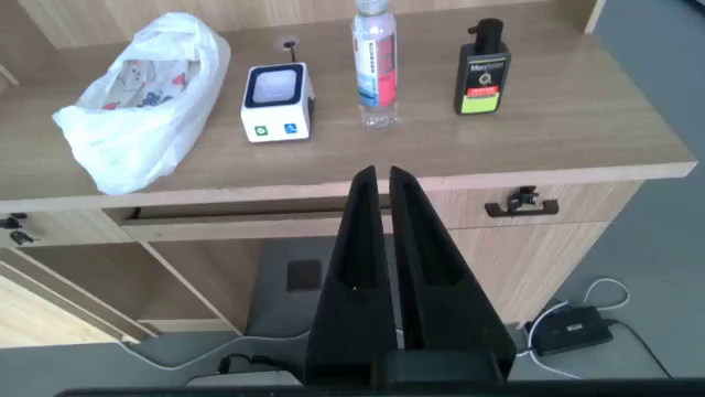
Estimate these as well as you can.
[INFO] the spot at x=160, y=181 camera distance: 51.4 centimetres.
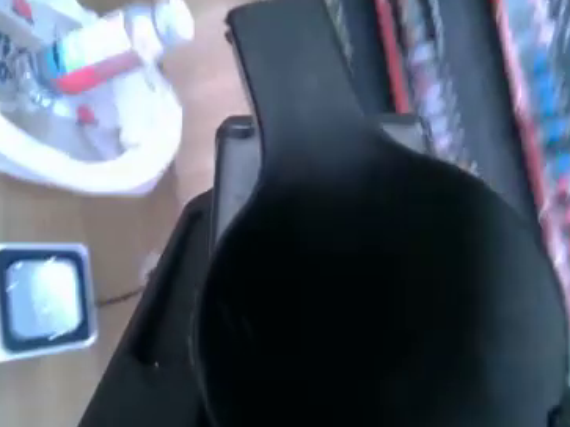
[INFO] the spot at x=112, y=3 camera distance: 65.8 centimetres.
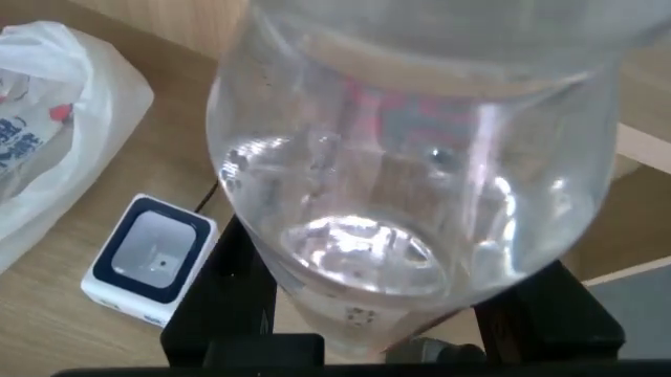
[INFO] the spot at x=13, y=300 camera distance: 33.7 centimetres.
